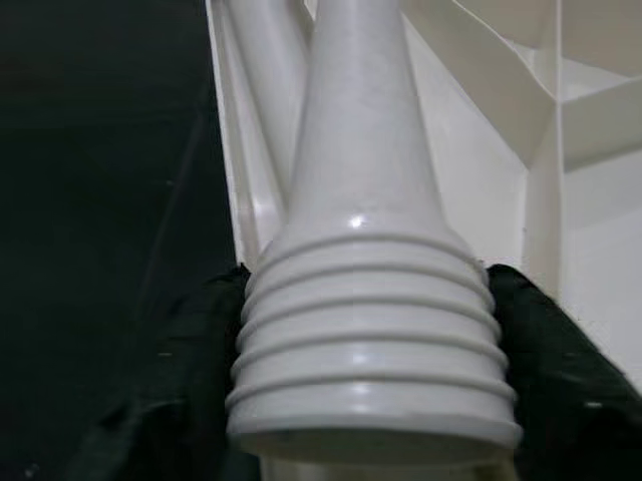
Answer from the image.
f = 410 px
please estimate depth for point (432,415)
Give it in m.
About 0.055m from the camera.
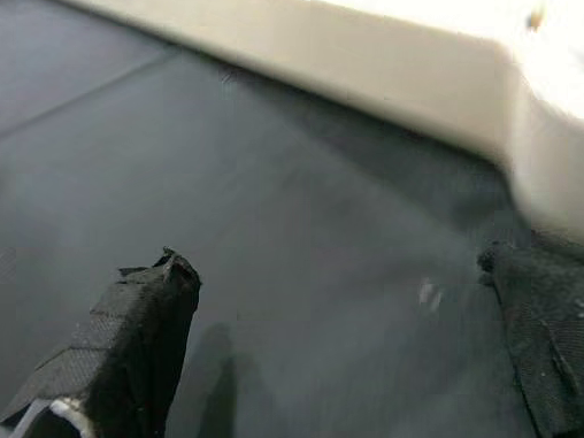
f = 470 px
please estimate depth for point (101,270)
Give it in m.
About 0.151m from the camera.
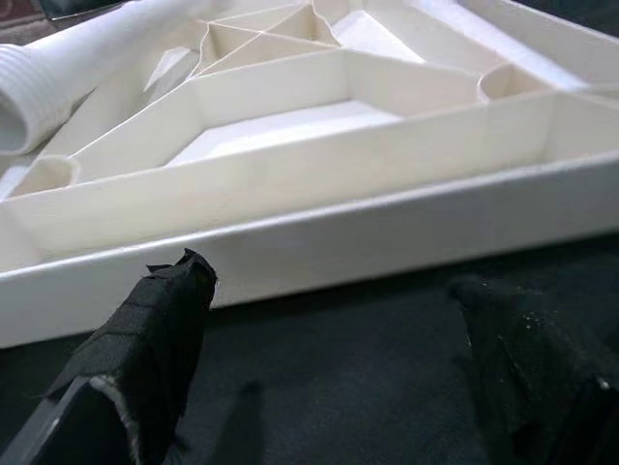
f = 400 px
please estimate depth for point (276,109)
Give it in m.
About 0.230m from the camera.
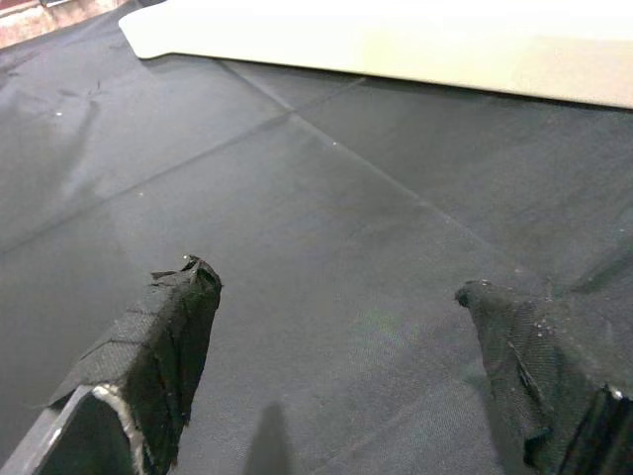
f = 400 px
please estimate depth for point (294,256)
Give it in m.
About 0.196m from the camera.
